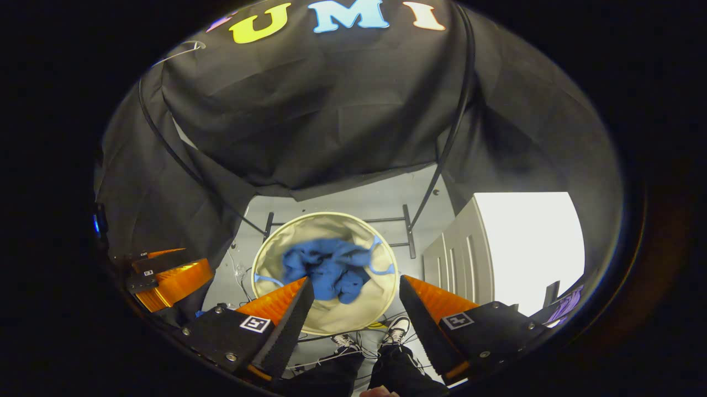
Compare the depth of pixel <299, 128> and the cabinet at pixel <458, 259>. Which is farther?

Pixel <299, 128>.

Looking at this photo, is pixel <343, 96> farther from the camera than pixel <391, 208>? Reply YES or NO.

NO.

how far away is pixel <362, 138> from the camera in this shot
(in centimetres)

84 cm.

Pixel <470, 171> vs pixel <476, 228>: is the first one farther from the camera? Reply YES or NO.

YES.

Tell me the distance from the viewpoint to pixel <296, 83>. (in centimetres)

54 cm.

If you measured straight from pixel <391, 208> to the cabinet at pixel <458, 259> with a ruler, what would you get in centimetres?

62 cm.

